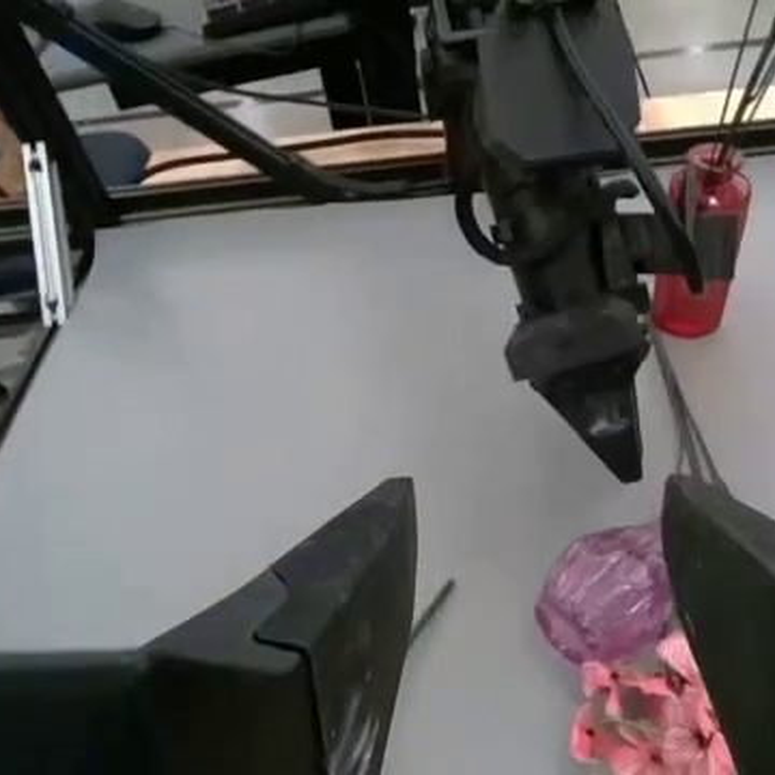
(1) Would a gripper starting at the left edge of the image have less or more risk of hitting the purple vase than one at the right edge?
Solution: less
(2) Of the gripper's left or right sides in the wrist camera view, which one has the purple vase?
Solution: right
